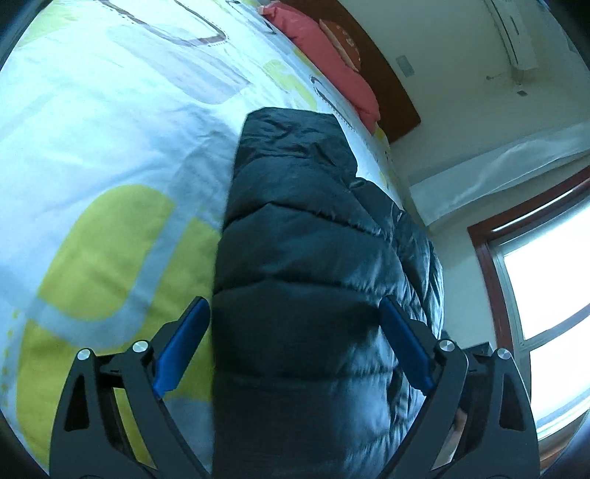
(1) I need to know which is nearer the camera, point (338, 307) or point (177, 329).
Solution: point (177, 329)
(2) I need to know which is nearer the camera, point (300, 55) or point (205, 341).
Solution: point (205, 341)
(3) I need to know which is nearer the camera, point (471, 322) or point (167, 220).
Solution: point (167, 220)
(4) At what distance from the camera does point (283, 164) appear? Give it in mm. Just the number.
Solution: 149
